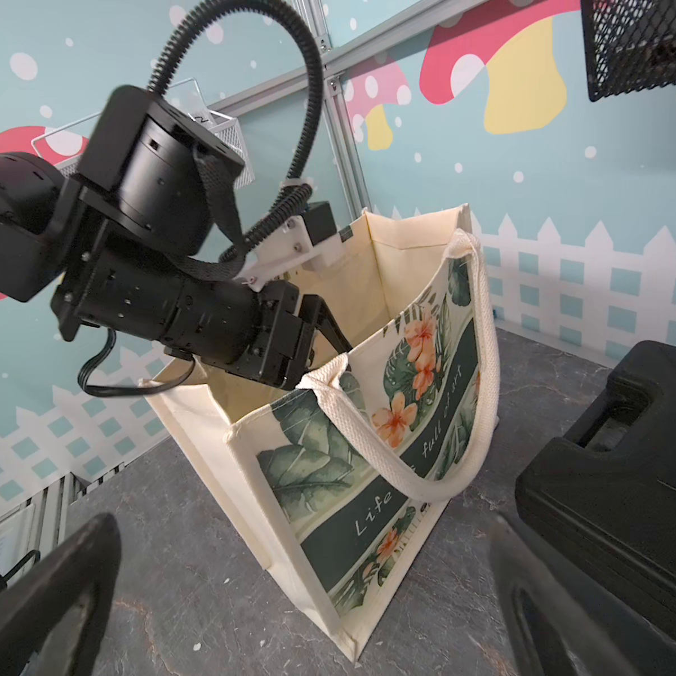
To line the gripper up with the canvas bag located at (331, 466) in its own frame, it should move 1.6 centimeters right and 10.7 centimeters down.
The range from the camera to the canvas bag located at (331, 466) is 25.9 centimeters.
